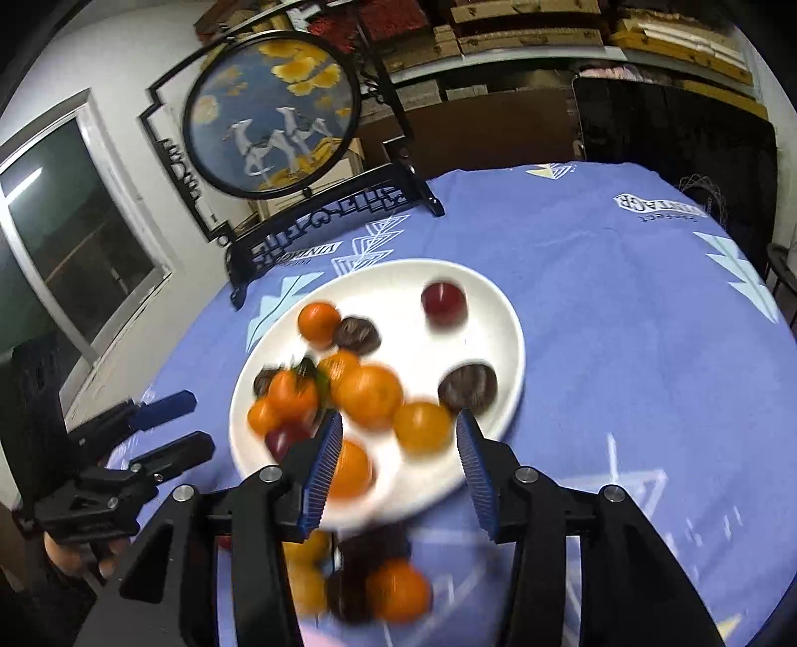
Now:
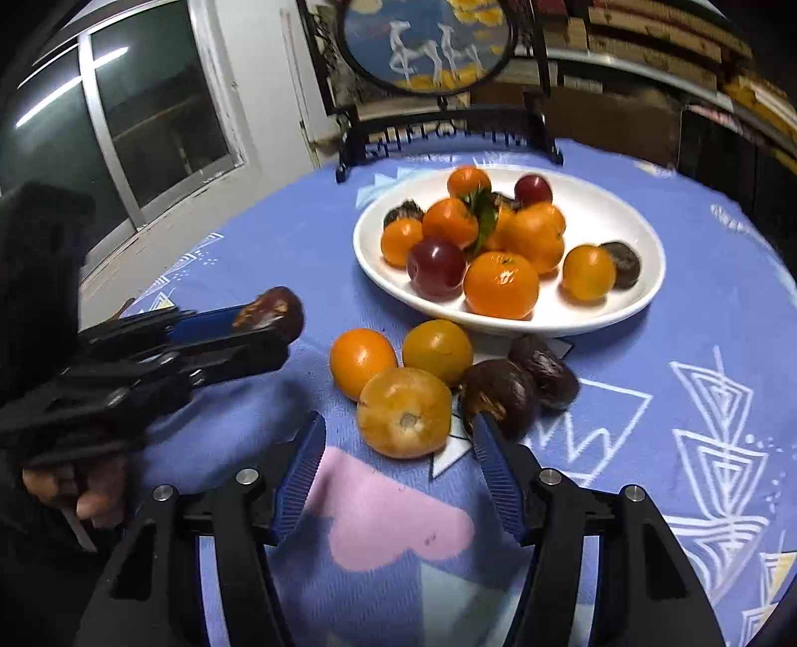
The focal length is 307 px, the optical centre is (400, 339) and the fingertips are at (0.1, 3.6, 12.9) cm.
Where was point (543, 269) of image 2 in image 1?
[383, 426]
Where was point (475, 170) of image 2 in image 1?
[320, 305]
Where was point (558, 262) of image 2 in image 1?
[392, 420]
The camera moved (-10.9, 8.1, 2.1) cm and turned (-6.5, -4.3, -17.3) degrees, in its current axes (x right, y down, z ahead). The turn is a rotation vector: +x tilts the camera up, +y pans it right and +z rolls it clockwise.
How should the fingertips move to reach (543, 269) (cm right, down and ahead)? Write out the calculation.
Match in image 1: (383, 426)
Lens distortion: too large to triangulate
Depth by eye ≈ 19.3 cm
Right of the camera ≈ 9.9 cm
Down from the camera ≈ -4.8 cm
Offset = (right, down, depth) - fingertips = (9.9, -4.8, 19.3) - (0.1, 3.6, 12.9) = (9.8, -8.4, 6.4) cm
Would the fingertips close on that exact spot? no
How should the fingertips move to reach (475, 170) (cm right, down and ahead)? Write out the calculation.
Match in image 1: (320, 305)
Lens distortion: too large to triangulate
Depth by eye ≈ 26.5 cm
Right of the camera ≈ 7.4 cm
Down from the camera ≈ -16.7 cm
Offset = (right, down, depth) - fingertips = (7.4, -16.7, 26.5) - (0.1, 3.6, 12.9) = (7.3, -20.3, 13.6) cm
Would the fingertips close on that exact spot? no
